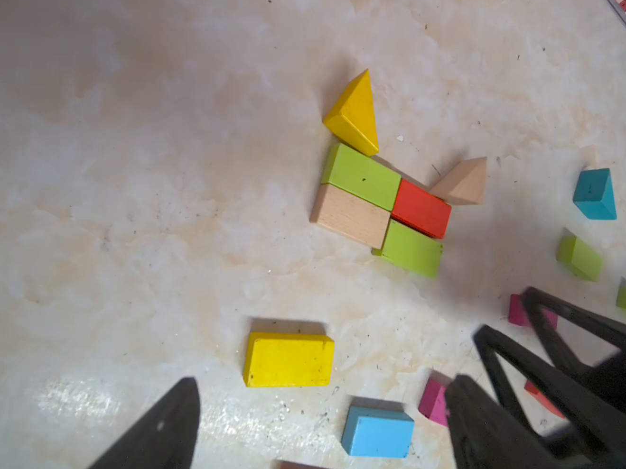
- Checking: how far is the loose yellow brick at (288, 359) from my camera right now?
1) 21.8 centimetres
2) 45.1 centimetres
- 1
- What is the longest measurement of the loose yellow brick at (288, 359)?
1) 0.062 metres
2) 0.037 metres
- 1
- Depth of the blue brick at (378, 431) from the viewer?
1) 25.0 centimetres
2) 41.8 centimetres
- 1
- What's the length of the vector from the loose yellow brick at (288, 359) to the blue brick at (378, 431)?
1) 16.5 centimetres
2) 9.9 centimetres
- 2
